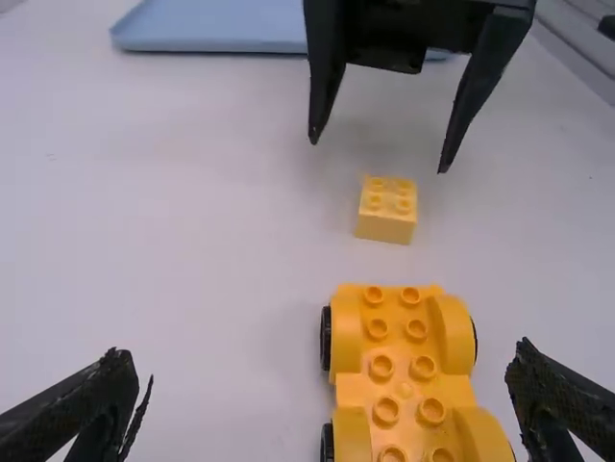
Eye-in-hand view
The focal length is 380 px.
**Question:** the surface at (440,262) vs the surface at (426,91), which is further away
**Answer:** surface at (426,91)

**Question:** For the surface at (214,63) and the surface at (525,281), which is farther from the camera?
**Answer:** surface at (214,63)

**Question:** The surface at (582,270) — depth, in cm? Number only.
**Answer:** 21.0

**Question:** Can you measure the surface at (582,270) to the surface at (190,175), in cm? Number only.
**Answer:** 24.8

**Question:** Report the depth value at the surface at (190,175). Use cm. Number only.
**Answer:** 25.6

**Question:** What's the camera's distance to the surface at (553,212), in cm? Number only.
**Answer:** 24.3

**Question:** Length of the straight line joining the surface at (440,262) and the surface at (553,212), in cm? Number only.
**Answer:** 9.6

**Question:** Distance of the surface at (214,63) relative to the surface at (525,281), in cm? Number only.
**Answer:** 35.1

